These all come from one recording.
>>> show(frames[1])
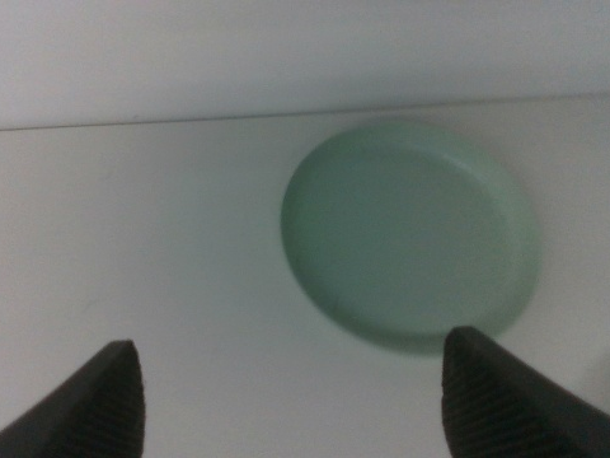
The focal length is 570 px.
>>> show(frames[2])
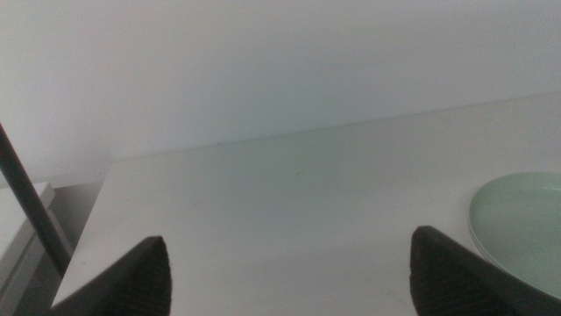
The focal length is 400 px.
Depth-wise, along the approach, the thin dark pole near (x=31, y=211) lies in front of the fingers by 26.0 cm.
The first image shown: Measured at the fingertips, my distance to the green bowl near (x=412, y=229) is 33.4 cm.
